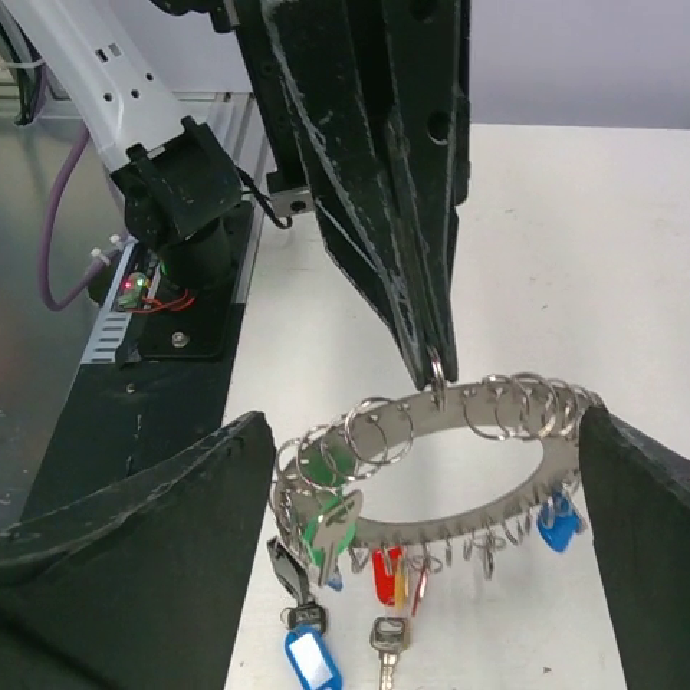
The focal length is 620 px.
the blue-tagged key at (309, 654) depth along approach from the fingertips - 0.018 m
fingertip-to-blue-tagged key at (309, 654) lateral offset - left 0.075 m
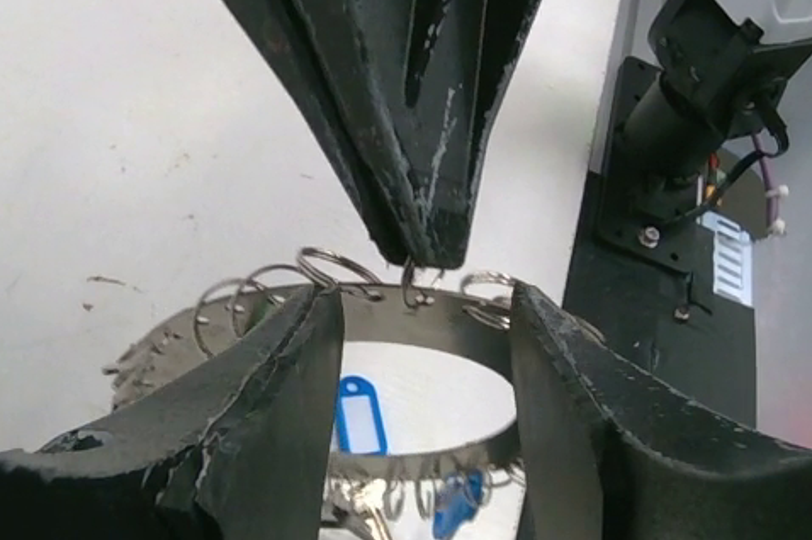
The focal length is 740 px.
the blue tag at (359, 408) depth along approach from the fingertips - 0.077 m
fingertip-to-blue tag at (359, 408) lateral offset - left 0.035 m
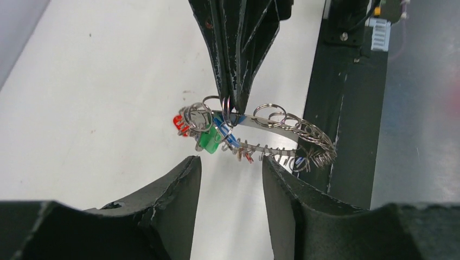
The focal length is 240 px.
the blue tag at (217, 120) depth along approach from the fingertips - 0.034 m
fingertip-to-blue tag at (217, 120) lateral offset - left 0.010 m
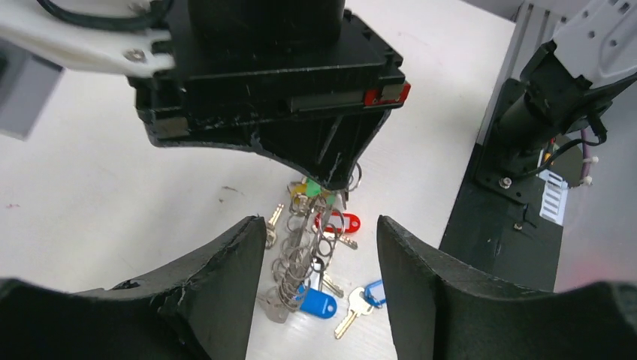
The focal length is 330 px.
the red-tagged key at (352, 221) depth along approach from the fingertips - 0.116 m
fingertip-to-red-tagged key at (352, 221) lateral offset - right 0.033 m
